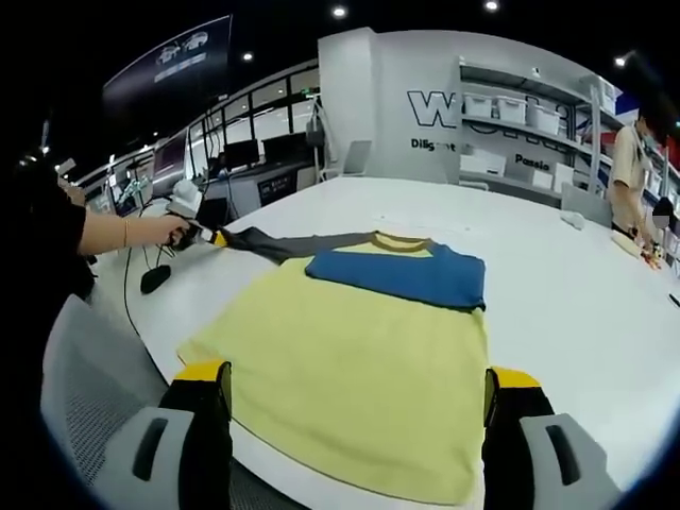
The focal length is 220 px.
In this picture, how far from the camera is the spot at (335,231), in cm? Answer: 53.2 centimeters
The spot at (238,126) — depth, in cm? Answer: 348.9 centimeters
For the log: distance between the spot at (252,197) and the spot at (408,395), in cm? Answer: 230.3 centimeters
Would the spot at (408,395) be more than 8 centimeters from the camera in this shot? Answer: yes
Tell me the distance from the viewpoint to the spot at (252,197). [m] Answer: 2.045 meters
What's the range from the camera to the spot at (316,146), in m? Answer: 2.354 meters
